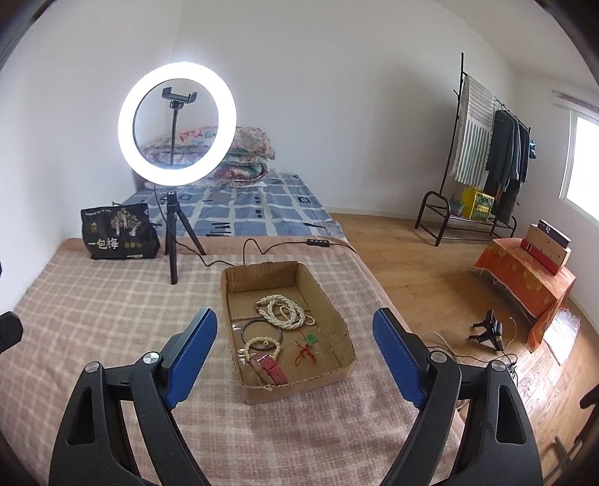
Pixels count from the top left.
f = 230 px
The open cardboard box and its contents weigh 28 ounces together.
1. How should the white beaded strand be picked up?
Gently, without pulling or snagging it
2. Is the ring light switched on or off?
Switched on
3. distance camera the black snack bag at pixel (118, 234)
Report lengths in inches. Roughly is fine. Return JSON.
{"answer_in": 19}
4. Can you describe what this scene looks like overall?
It is a bedroom with white walls and a wooden floor, where two dark gripper arms reach in over a checked blanket. An open cardboard box of jewellery-like items sits on the blanket, with a ring light on a tripod behind it. Clothes hang on a rack to the right, near a small table with an orange cover.
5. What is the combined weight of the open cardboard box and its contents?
28 ounces
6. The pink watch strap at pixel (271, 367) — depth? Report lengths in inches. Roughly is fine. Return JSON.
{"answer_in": 10}
